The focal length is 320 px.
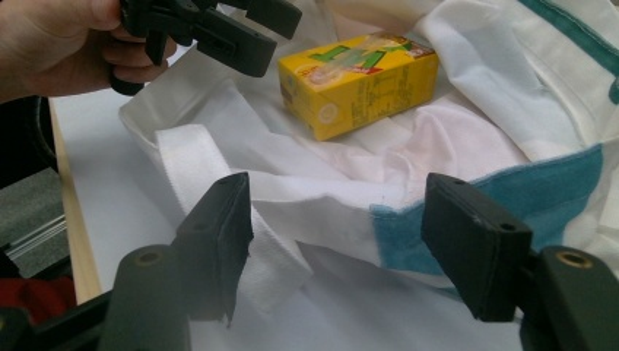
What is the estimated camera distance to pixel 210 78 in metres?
0.245

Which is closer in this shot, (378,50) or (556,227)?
(556,227)

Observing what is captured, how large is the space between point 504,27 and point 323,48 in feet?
0.411

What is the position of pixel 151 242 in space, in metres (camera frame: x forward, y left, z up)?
(0.210, 0.105, -0.045)

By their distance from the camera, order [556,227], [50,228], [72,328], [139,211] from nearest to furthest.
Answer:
[72,328], [556,227], [139,211], [50,228]

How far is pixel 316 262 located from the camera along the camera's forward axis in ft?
0.585

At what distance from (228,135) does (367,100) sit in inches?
4.02

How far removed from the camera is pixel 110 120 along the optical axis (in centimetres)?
33.8

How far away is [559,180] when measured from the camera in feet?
0.400

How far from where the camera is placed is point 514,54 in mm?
198

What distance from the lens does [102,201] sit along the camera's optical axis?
247 mm

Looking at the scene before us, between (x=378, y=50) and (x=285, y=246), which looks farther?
(x=378, y=50)

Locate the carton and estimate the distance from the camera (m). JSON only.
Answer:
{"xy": [358, 81], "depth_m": 0.216}

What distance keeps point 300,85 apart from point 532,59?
14.8 centimetres

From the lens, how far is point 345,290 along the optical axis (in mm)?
164

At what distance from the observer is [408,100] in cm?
24.6

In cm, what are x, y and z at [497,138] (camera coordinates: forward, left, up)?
(17.9, -10.7, 2.1)

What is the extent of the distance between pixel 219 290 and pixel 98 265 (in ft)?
0.583
